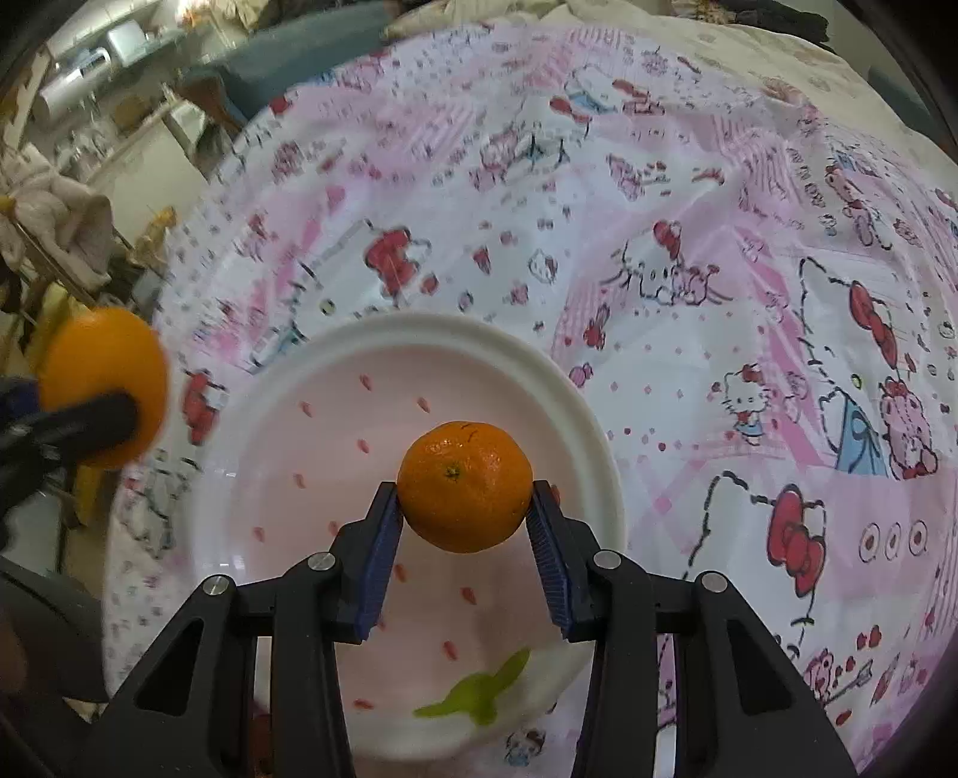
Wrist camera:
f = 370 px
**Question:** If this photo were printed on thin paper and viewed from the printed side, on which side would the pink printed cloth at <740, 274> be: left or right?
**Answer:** Right.

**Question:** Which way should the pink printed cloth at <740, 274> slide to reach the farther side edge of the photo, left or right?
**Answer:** Left.

